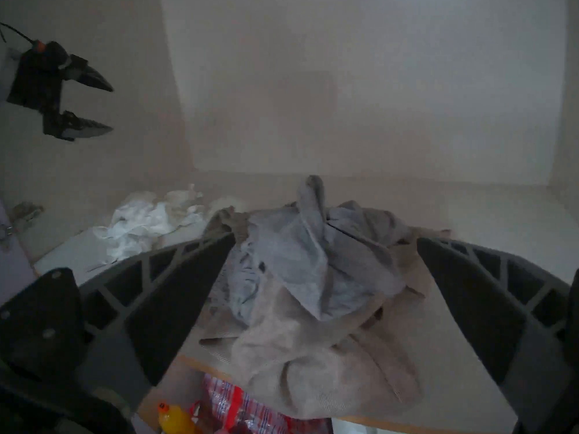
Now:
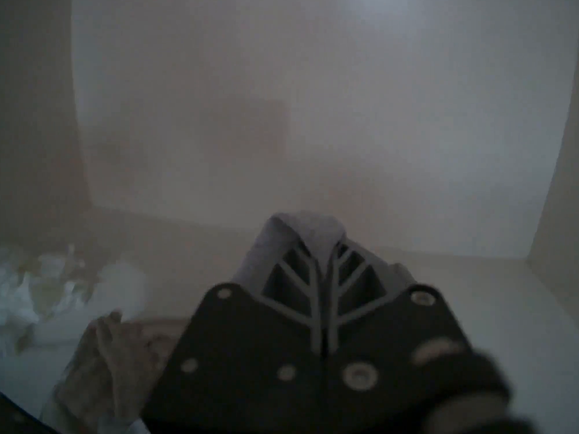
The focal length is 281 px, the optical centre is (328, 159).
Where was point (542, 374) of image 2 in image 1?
[540, 257]
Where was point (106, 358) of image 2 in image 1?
[227, 224]
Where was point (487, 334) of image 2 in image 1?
[496, 229]
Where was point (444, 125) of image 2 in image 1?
[458, 73]
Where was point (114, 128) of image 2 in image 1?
[212, 107]
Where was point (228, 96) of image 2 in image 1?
[293, 72]
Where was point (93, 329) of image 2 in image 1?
[217, 214]
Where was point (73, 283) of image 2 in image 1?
[195, 207]
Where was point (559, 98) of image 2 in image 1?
[556, 39]
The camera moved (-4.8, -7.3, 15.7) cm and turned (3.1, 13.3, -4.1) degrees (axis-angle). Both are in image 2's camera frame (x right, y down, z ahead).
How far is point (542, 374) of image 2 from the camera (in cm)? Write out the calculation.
In image 1: (540, 257)
Lens distortion: too large to triangulate
Estimated depth ≈ 26.2 cm
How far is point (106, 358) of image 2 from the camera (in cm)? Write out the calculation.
In image 1: (227, 224)
Lens distortion: too large to triangulate
Estimated depth ≈ 19.5 cm
